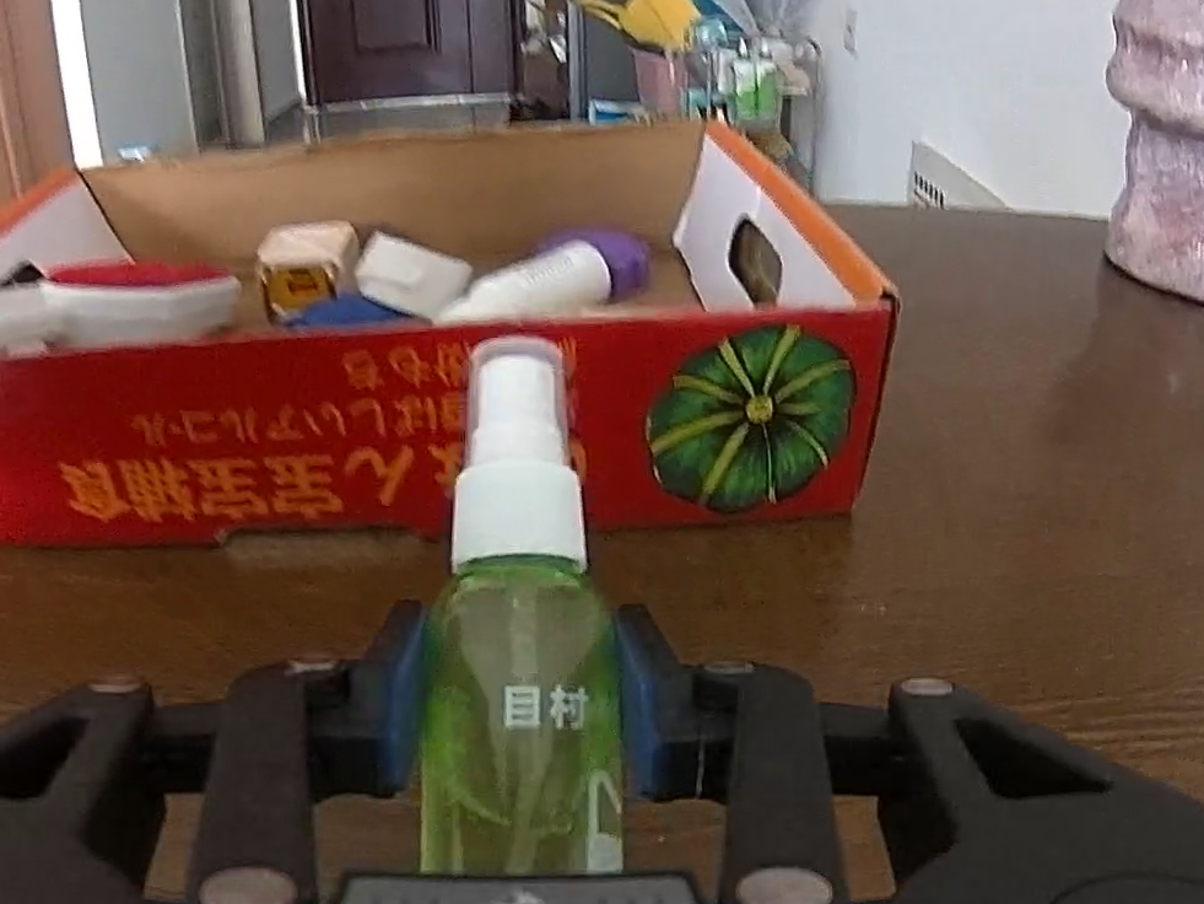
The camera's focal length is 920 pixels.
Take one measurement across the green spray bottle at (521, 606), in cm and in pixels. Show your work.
Real span: about 2.4 cm
Edges: (436, 606), (608, 606)
Apparent span = 608 - 436 = 172 px
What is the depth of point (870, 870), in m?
0.155
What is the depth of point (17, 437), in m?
0.237
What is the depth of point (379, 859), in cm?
17.1
